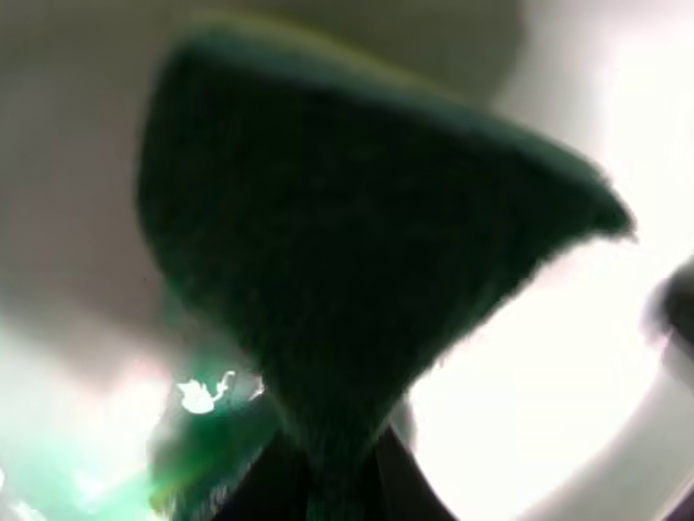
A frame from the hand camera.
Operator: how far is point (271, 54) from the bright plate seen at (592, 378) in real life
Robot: 120 millimetres
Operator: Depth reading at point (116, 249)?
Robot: 89 millimetres
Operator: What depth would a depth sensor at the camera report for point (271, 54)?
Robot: 76 millimetres
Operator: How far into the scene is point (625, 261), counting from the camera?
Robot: 118 millimetres
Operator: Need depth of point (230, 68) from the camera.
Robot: 76 millimetres
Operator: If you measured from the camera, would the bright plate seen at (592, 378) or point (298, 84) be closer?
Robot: Point (298, 84)
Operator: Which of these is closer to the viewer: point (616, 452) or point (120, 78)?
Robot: Point (120, 78)
